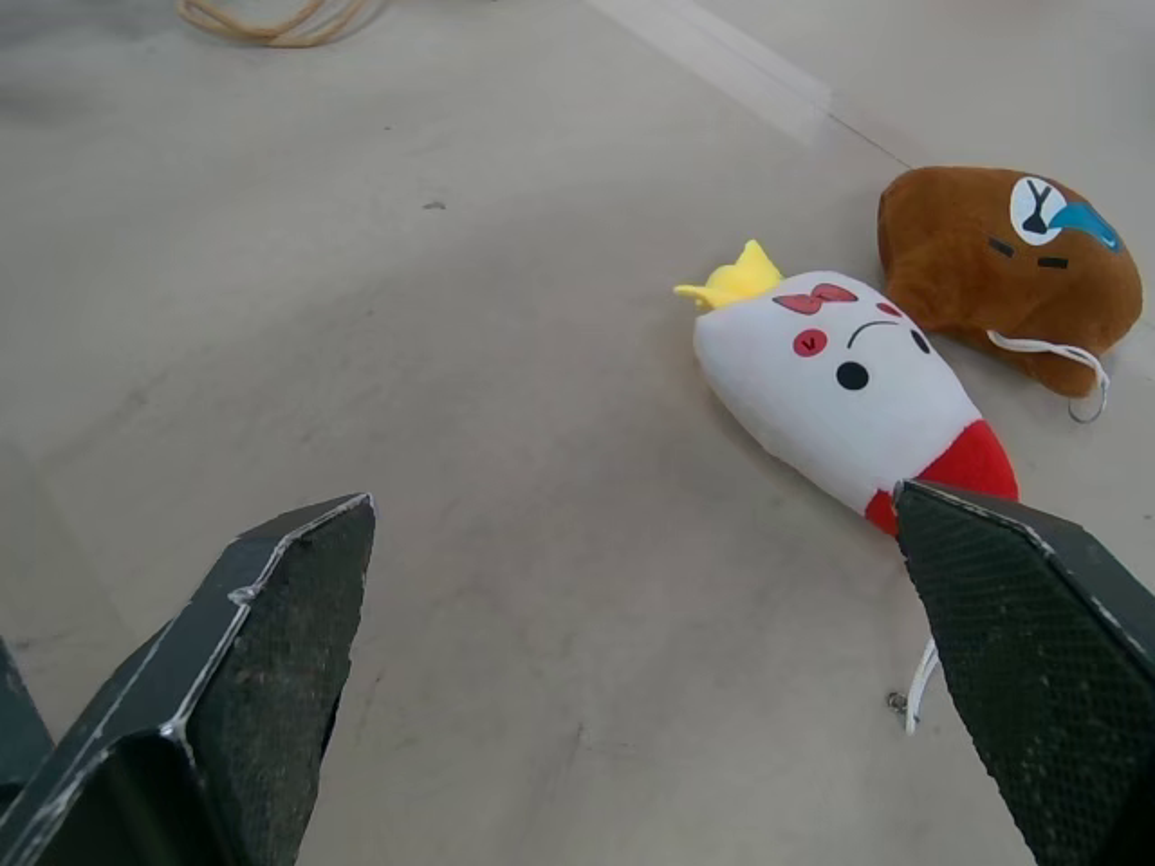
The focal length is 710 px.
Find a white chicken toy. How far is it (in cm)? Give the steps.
Location: (816, 361)
Opposite edges: (777, 456), (918, 327)
Size in pixels = √((918 − 777)² + (456 − 327)²) = 191 px
True size ≈ 5.6 cm
Distance = focal length × true size ÷ size in pixels = 710 × 5.6 ÷ 191 = 20.8 cm
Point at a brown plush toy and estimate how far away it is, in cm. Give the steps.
Location: (1000, 251)
Opposite edges: (882, 204), (1131, 322)
Size in pixels = √((1131 − 882)² + (322 − 204)²) = 276 px
True size ≈ 9.4 cm
Distance = focal length × true size ÷ size in pixels = 710 × 9.4 ÷ 276 = 24.2 cm
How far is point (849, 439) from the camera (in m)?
0.201
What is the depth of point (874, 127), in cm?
35.0
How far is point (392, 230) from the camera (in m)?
0.264
